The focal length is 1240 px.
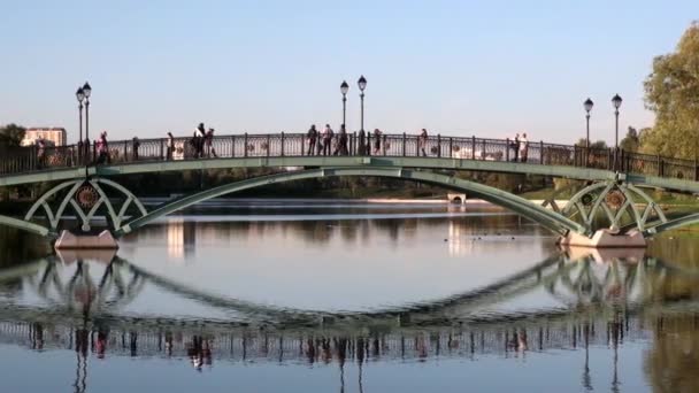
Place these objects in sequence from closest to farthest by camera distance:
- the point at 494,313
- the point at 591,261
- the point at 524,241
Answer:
the point at 494,313 → the point at 591,261 → the point at 524,241

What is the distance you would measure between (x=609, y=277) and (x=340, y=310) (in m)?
11.8

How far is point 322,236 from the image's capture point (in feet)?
206

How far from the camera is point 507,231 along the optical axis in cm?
6881

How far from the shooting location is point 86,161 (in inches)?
1801

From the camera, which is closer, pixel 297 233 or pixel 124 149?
pixel 124 149

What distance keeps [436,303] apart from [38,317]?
9.97 meters

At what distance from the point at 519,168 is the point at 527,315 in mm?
18271

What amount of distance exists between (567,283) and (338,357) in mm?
15988

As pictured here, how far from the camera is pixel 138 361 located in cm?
2244

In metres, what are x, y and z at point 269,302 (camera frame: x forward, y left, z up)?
(31.73, 2.04, -2.72)

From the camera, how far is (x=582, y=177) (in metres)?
48.3

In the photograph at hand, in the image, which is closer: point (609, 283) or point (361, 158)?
point (609, 283)

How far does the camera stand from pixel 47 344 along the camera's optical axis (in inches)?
953

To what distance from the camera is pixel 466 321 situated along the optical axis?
28.6 m

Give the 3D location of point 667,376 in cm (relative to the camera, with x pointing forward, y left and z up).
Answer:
(2066, -529, -299)

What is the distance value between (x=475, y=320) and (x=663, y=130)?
122 ft

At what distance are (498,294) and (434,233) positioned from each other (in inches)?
1250

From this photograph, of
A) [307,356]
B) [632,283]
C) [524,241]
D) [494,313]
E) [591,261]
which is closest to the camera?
[307,356]

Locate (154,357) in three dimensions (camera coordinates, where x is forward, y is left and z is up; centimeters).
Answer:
(2288, 359, -298)

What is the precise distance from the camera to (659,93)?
64938mm

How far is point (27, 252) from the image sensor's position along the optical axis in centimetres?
4816
